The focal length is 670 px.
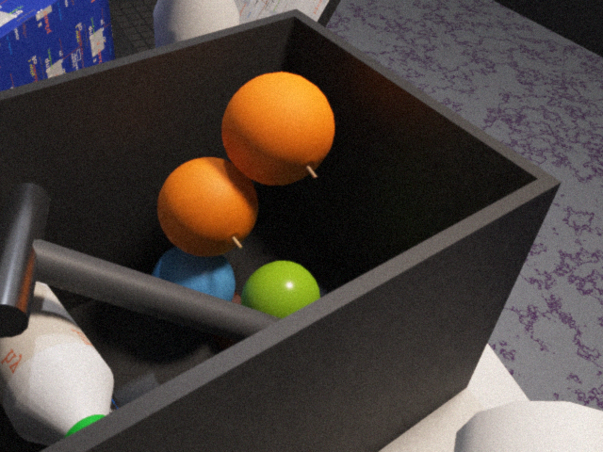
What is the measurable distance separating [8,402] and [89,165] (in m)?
0.18

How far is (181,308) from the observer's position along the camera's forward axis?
43.8cm

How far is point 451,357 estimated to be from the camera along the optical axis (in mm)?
480

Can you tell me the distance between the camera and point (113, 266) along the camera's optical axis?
0.42m

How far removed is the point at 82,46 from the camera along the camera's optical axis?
1.930ft

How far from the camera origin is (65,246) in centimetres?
52.6

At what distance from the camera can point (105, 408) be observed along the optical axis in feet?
1.28

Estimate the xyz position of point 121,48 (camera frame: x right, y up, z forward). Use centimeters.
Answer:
(-24.0, 23.6, 88.2)

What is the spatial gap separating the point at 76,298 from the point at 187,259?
130 mm

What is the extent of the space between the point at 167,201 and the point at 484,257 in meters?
0.22

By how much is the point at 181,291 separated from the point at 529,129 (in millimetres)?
2207

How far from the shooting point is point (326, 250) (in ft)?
2.08

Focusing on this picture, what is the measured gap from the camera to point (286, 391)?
0.34 metres

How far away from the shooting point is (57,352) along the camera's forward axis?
1.279ft

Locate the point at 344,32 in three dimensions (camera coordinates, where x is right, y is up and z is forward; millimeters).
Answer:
(181, 820, 2843)

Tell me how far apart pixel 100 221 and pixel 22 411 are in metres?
0.19

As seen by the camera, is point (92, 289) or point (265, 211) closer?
point (92, 289)

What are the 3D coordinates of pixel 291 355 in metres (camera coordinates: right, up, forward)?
(-0.005, -0.061, 0.318)

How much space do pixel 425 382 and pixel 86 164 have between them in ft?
0.96
